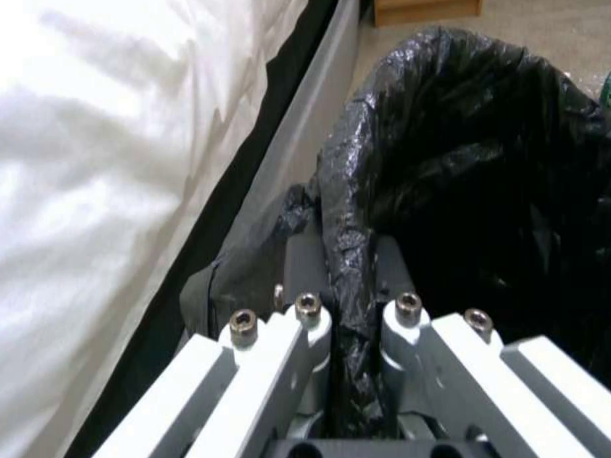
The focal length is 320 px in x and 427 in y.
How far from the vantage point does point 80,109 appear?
238mm

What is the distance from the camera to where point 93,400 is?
26.6 cm

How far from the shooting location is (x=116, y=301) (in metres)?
0.27

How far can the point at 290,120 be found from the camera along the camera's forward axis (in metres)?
0.69

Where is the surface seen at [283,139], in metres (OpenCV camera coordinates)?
(-0.045, -0.135, 0.649)

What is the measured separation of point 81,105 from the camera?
0.24 m

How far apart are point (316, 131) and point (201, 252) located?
0.40 metres

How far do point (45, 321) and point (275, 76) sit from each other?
524mm

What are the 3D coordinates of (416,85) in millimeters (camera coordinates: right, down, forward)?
(48, -46, 139)

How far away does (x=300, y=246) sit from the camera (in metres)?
0.12

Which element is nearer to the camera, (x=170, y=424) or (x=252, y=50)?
(x=170, y=424)

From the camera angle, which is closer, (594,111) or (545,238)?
(594,111)

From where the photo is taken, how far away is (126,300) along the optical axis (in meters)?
0.29

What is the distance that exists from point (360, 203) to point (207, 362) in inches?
2.52

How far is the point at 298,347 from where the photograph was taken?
0.276 feet

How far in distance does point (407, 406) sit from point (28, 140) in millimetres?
253

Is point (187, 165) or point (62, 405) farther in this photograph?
point (187, 165)

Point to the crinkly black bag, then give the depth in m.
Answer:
[347, 282], 0.100 m
